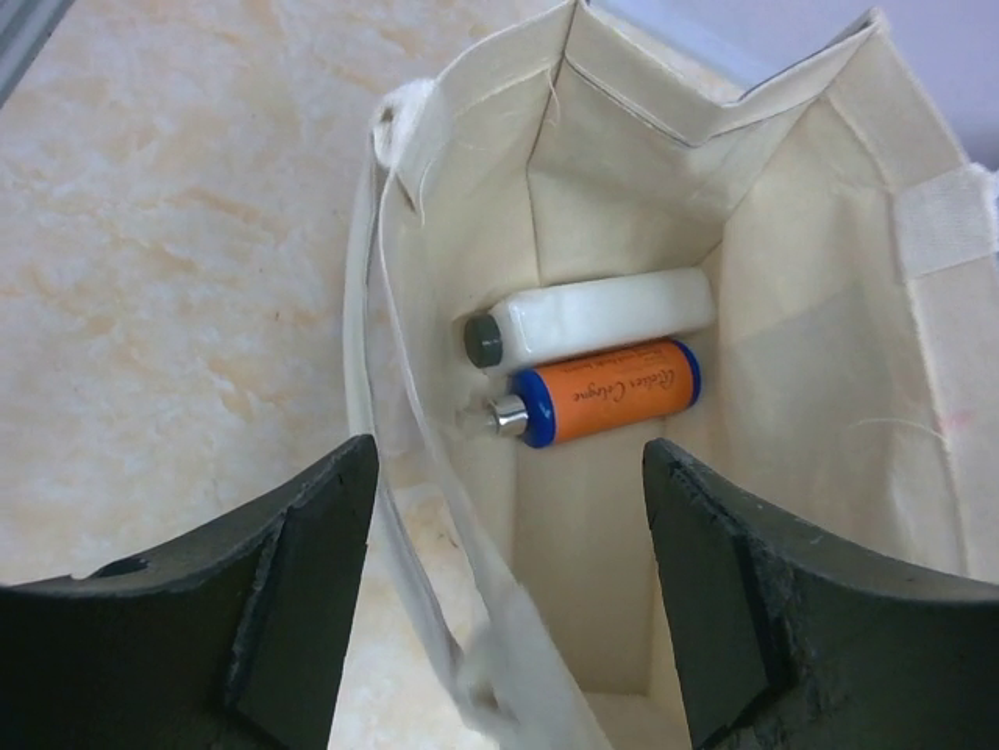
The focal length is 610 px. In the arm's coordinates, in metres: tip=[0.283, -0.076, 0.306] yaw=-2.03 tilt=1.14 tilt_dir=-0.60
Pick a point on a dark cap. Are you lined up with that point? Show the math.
Dark cap: at (484, 342)
Spot straight below the gripper: (388, 504)
Gap right in the picture ≈ 0.049 m
Gap up in the picture ≈ 0.101 m
Picture right, in the arm's axes = (cos(yaw), sin(yaw)) = (cos(-2.03), sin(-2.03)) = (-0.443, -0.896)
Picture up, in the arm's axes = (-sin(yaw), cos(yaw)) = (0.896, -0.443)
Move = gap right · picture right + gap up · picture up = 0.049 · (-0.443, -0.896) + 0.101 · (0.896, -0.443) = (0.069, -0.089) m
Goal = tip + move = (0.283, -0.076) + (0.069, -0.089) = (0.352, -0.165) m
Distance to move = √(0.069² + (-0.089)²) = 0.113 m
Lined up (within 0.02 m)? 0.113 ≥ 0.02, so no
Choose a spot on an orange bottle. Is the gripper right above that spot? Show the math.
Orange bottle: at (559, 402)
Spot straight below the gripper: (388, 504)
Gap right in the picture ≈ 0.102 m
Gap up in the picture ≈ 0.066 m
Picture right, in the arm's axes = (cos(yaw), sin(yaw)) = (cos(-2.03), sin(-2.03)) = (-0.443, -0.896)
Picture up, in the arm's axes = (-sin(yaw), cos(yaw)) = (0.896, -0.443)
Move = gap right · picture right + gap up · picture up = 0.102 · (-0.443, -0.896) + 0.066 · (0.896, -0.443) = (0.014, -0.121) m
Goal = tip + move = (0.283, -0.076) + (0.014, -0.121) = (0.297, -0.197) m
Distance to move = √(0.014² + (-0.121)²) = 0.122 m
Lined up (within 0.02 m)? 0.122 ≥ 0.02, so no
